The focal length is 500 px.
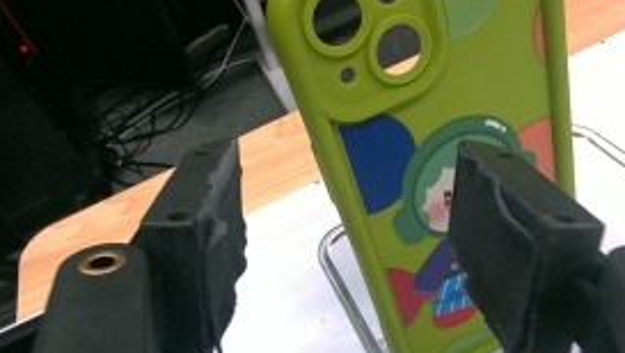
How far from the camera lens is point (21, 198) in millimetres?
1179

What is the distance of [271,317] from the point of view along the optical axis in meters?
0.229

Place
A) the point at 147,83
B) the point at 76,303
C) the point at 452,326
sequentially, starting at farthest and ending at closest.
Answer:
the point at 147,83 → the point at 452,326 → the point at 76,303

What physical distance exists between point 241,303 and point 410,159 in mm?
133

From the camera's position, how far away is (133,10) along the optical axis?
4.660ft

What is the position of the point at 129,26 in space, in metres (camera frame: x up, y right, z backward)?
(0.434, -0.532, -1.459)

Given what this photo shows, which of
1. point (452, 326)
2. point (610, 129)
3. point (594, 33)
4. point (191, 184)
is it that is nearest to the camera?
point (191, 184)

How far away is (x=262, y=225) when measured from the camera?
0.274 metres

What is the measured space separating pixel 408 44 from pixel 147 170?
1487 millimetres

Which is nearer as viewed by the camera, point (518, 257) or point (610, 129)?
point (518, 257)

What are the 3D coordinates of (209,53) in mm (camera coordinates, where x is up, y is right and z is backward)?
(452, -382, -1864)

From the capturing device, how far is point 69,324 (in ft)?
0.204

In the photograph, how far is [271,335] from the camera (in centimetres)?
22.2

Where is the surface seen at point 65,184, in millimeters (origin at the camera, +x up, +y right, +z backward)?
(-21, -621, -1244)

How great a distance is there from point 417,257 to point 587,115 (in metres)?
0.174

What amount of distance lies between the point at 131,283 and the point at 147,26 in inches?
59.74

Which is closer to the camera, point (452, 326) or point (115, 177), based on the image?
point (452, 326)

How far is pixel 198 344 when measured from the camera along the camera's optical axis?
0.085 metres

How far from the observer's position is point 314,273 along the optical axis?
0.241 metres

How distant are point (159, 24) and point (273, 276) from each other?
1.345 metres

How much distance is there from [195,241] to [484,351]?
144mm

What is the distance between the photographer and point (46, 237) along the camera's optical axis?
0.341m

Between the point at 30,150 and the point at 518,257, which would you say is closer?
the point at 518,257
